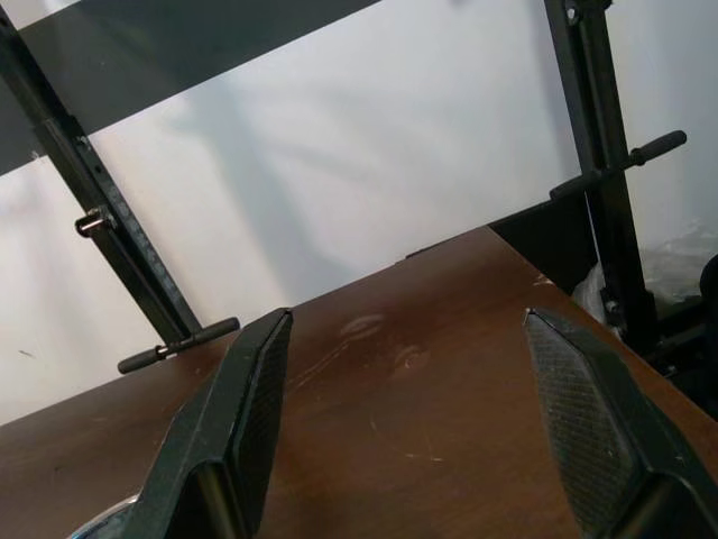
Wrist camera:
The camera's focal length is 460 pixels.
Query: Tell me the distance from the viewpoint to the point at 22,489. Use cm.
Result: ~42.5 centimeters
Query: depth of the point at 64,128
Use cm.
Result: ~67.9 centimeters
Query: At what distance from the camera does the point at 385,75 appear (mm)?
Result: ~823 millimeters
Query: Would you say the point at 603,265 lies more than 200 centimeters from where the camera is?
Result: No
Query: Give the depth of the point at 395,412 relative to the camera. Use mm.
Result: ~298 millimeters
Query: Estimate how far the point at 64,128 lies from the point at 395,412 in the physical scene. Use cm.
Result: ~67.1 centimeters
